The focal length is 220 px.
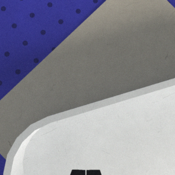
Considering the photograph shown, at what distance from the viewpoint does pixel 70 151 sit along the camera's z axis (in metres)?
0.28

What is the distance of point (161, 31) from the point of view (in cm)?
29.7

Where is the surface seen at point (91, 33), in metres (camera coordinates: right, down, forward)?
(0.006, -0.072, 0.293)

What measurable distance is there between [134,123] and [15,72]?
168 mm

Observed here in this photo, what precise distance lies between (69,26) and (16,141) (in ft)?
0.53

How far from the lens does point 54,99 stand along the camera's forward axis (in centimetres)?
28.4

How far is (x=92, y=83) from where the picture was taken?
287 millimetres

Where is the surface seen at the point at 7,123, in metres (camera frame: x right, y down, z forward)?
(-0.102, 0.046, 0.279)

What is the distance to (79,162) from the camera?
0.28m

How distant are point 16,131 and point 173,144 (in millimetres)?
201

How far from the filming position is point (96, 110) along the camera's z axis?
0.28 metres

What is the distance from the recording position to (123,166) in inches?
10.91

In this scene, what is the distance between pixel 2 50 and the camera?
289 millimetres

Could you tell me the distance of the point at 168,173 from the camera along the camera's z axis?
0.914ft

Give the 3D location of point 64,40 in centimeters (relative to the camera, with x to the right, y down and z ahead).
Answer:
(-3.0, -6.3, 29.1)

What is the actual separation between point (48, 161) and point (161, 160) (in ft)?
0.47

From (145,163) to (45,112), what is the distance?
0.14 m
